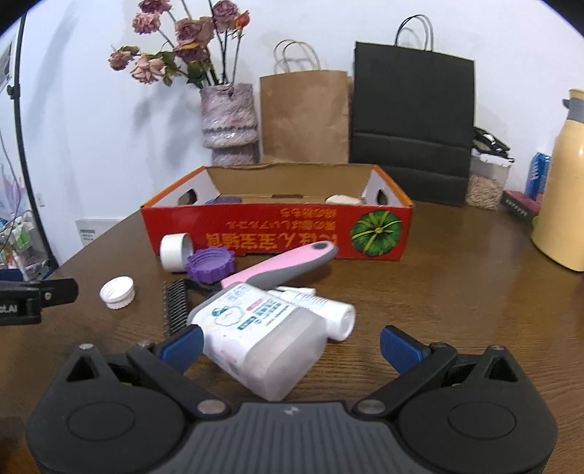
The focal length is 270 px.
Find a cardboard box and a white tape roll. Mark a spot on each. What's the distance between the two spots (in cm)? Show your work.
Cardboard box: at (283, 213), depth: about 28.8 cm
White tape roll: at (175, 245), depth: about 27.6 cm
Gap across the image: about 12.2 cm
Depth gap = 28.8 - 27.6 = 1.2 cm
Straight-line distance = sqrt(gap across the image^2 + depth gap^2) = sqrt(12.2^2 + 1.2^2) = 12.3 cm
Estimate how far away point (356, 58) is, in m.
0.404
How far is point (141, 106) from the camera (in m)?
0.641
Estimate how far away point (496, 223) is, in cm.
42.5
